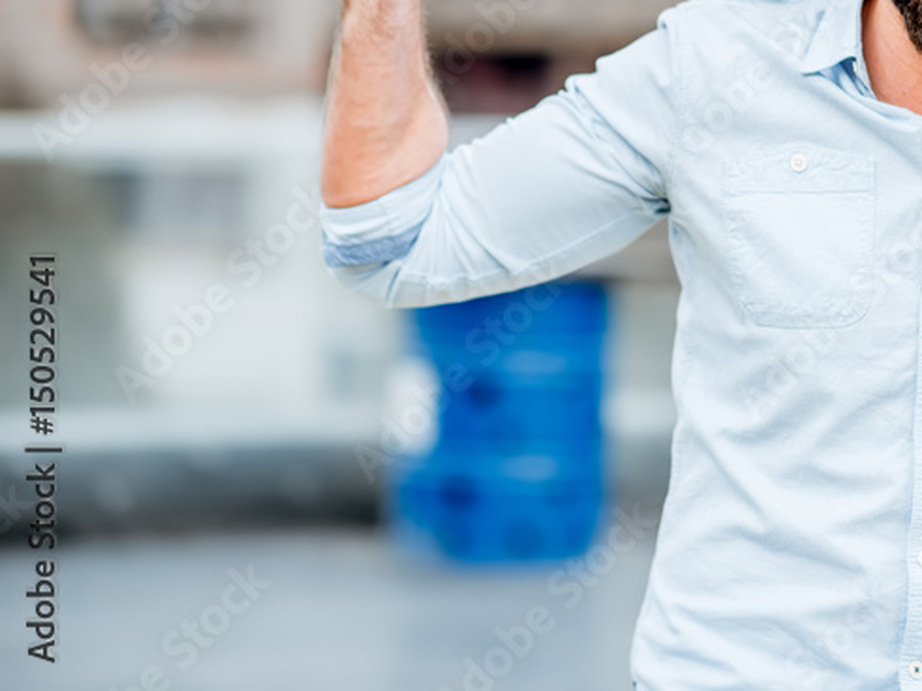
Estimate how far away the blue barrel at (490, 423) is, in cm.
536.1
